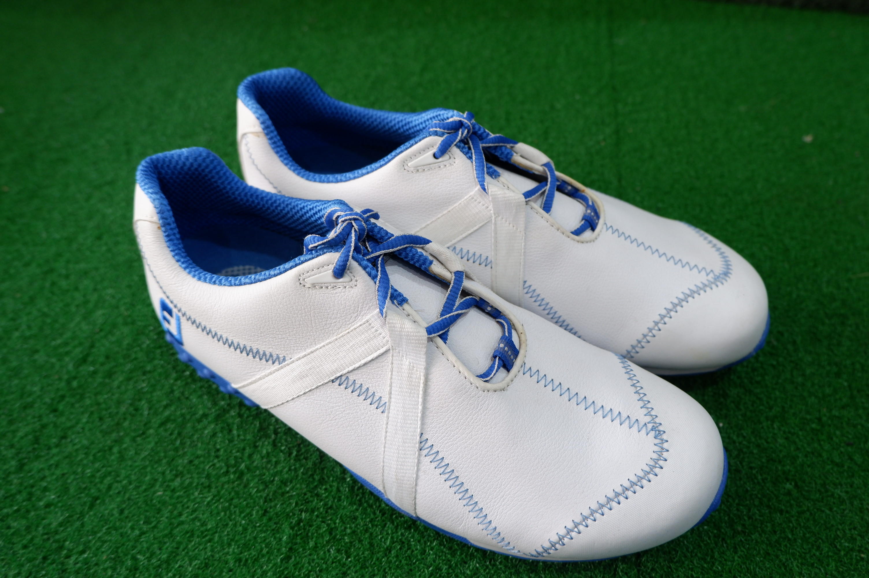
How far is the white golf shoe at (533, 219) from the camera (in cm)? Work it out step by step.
Edges: (239, 88), (766, 337)
True span parallel to the image plane ≈ 30.7 cm
Span in pixels = √((766 − 239)² + (337 − 88)²) = 583 px
Focal length ≈ 580 px
Depth = focal length × true span / span in pixels = 580 × 30.7 / 583 = 30.5 cm
